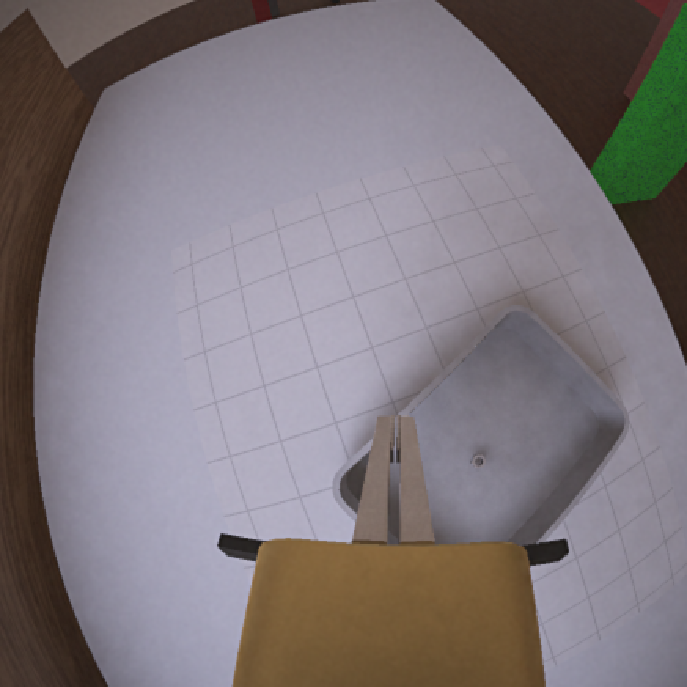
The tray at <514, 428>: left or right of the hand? right
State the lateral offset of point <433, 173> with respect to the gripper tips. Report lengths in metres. right 0.034 m
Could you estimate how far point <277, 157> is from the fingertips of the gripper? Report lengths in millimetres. 317 mm
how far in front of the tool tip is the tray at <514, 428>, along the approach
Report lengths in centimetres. 6.5 cm
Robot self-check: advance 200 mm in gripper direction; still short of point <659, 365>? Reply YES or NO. NO
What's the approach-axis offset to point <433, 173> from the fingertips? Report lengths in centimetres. 25.9 cm
